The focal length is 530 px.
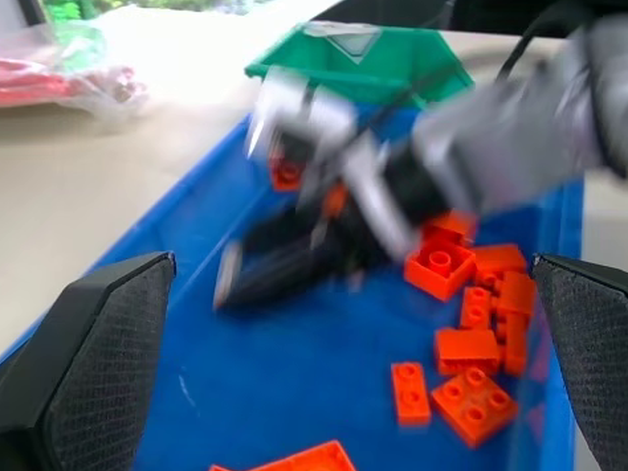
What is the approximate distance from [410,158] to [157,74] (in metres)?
0.447

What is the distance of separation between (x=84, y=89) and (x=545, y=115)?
1.285ft

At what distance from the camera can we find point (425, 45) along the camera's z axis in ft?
1.598

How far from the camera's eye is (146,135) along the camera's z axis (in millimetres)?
500

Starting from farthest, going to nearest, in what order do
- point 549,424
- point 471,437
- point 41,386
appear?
point 471,437
point 549,424
point 41,386

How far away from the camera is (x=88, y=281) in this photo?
0.255ft

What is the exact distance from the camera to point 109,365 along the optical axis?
7.0 cm

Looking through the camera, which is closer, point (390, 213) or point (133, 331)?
point (133, 331)

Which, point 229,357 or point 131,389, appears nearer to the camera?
point 131,389

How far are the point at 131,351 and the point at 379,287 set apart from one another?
240mm

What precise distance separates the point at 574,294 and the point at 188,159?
0.408 metres

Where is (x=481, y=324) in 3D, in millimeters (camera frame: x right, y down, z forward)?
(87, 47, 276)

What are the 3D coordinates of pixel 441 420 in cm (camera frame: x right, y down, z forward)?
(5.9, 8.6, 24.4)

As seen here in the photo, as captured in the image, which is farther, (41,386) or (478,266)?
(478,266)

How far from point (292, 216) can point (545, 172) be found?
12.7cm

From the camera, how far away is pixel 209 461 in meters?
0.232

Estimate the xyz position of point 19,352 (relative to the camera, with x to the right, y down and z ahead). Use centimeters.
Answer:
(-3.6, 1.5, 6.4)

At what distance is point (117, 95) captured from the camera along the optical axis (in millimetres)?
511

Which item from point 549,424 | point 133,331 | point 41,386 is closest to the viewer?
point 41,386

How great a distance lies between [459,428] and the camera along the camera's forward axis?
234 mm

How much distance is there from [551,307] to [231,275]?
0.706 ft

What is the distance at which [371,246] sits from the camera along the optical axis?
0.265 meters

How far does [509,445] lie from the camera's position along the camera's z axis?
23.1 centimetres
